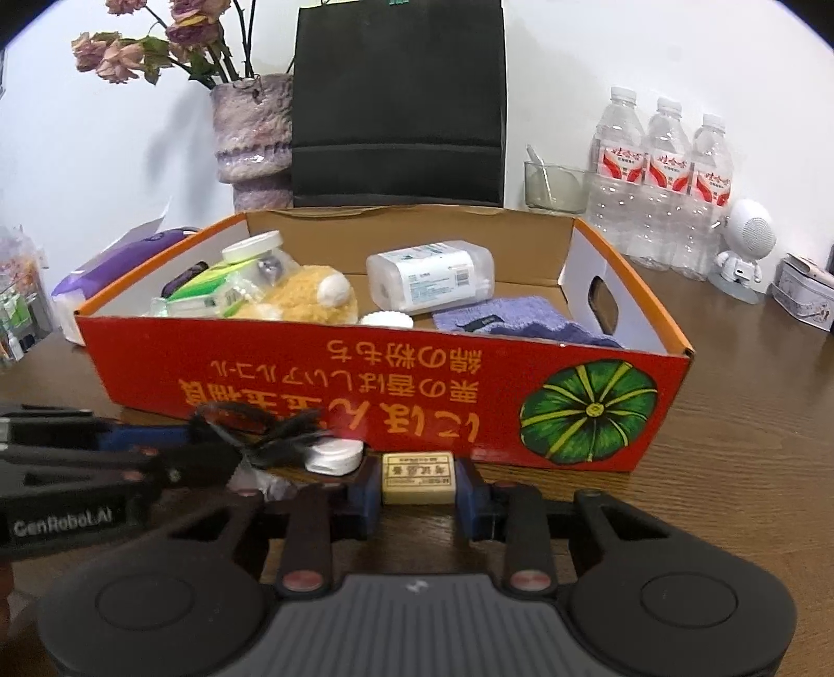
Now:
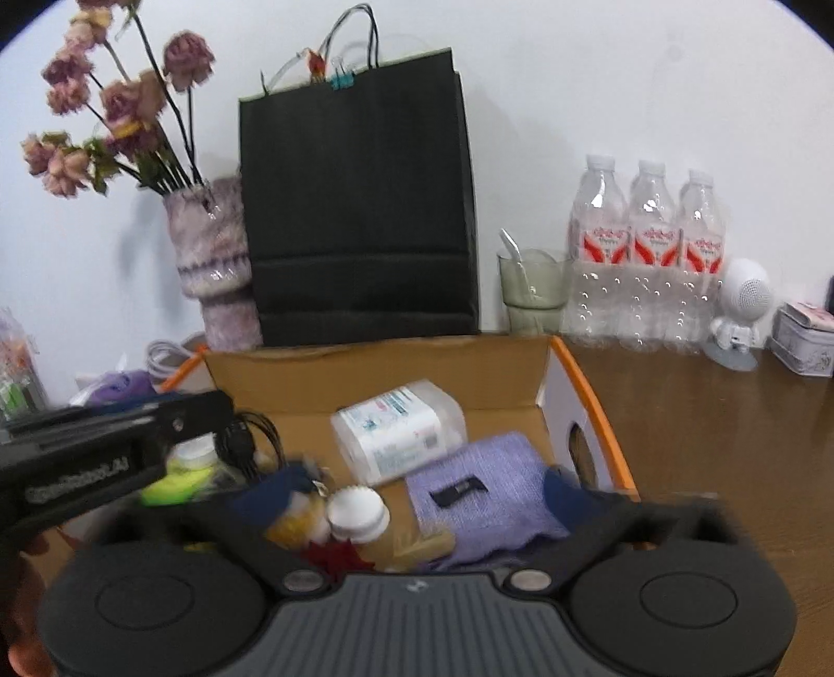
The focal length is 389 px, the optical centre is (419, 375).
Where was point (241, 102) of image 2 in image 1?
[302, 9]
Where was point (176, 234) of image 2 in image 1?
[221, 122]
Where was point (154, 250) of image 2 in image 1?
[186, 151]
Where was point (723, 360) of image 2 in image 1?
[727, 289]
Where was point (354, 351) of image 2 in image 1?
[392, 210]
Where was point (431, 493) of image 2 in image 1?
[457, 325]
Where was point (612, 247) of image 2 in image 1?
[629, 166]
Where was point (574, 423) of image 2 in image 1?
[596, 277]
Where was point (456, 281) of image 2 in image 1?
[487, 172]
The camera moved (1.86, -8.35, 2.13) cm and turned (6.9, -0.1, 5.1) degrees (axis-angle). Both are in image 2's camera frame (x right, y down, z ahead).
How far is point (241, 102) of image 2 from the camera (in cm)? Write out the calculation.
In image 1: (302, 9)
Lens distortion: too large to triangulate
Depth ≈ 31.6 cm
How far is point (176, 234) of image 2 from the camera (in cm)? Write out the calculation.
In image 1: (221, 122)
Lens distortion: too large to triangulate
Depth ≈ 39.5 cm
